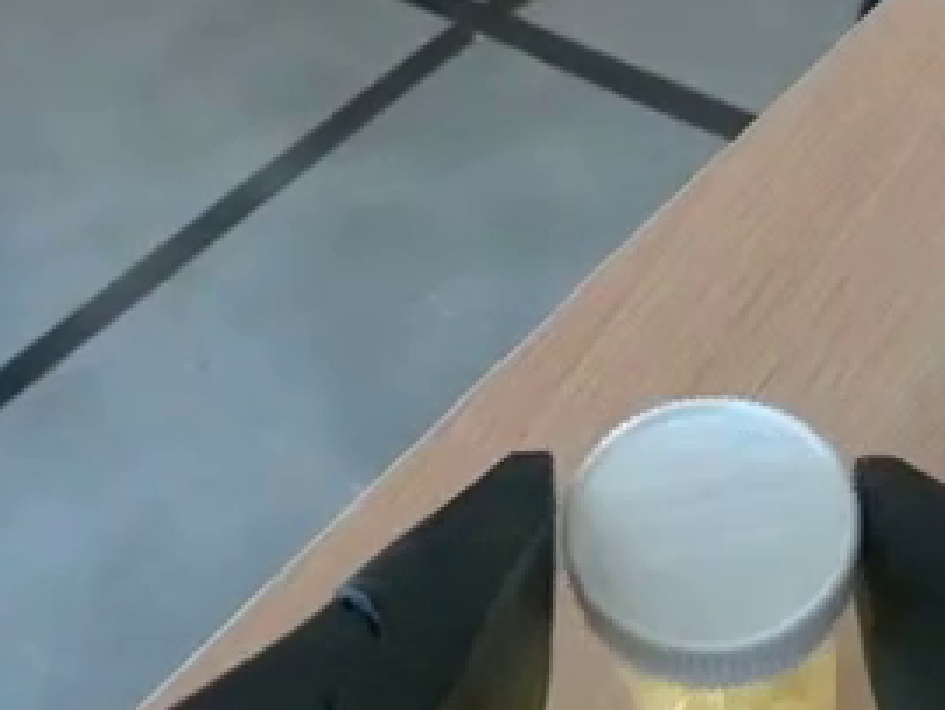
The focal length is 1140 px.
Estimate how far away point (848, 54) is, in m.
0.233
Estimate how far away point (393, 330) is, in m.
1.560
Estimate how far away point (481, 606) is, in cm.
7.3
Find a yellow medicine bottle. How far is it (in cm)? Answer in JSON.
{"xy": [708, 529], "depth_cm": 9.8}
